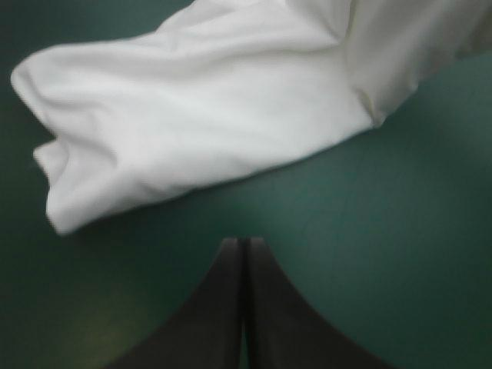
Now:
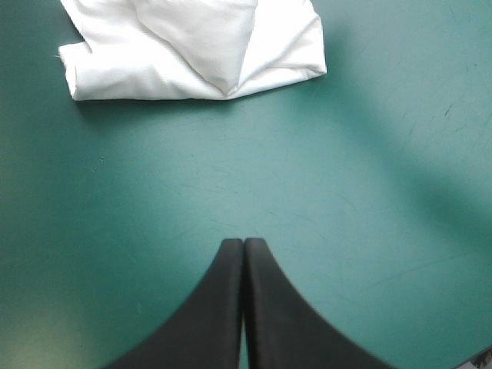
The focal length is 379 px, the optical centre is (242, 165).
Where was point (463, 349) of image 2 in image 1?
out of view
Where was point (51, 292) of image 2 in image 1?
out of view
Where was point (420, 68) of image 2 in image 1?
out of view
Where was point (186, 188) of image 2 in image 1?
hidden
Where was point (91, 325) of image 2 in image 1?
out of view
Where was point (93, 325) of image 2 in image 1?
out of view
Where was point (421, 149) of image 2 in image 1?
out of view
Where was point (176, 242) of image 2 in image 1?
out of view
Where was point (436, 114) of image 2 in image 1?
out of view
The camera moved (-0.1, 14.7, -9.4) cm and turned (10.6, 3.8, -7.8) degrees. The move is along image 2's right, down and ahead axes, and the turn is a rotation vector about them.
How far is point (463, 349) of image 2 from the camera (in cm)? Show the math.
In image 1: out of view, so can't triangulate
Depth ≈ 35.3 cm
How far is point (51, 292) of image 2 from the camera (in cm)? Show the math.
In image 1: out of view, so can't triangulate
Depth ≈ 33.8 cm
